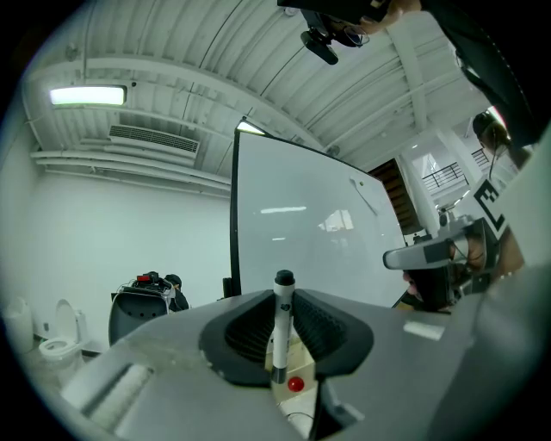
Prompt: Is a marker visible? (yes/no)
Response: Yes

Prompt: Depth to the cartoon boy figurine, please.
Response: I don't see a cartoon boy figurine.

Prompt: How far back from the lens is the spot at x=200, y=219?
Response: 72.2 inches

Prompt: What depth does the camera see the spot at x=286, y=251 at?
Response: 14.4 inches

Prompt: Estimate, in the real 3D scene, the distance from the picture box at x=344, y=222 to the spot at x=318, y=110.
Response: I'd need a view that shows the picture box, and this one doesn't.

